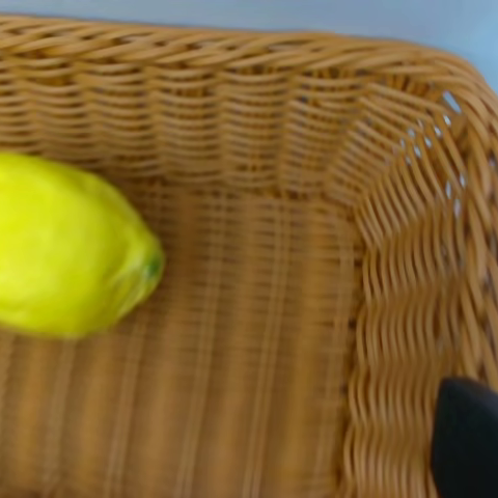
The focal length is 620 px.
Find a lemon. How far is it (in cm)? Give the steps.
Location: (29, 244)
Opposite edges: (10, 327), (55, 162)
Apparent size = √((55 − 10)² + (327 − 162)²) = 171 px
True size ≈ 5.5 cm
Distance from the camera = focal length × true size / apparent size = 620 × 5.5 / 171 = 19.9 cm
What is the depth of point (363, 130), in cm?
21.0
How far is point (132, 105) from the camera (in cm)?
21.8
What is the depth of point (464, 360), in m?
0.178
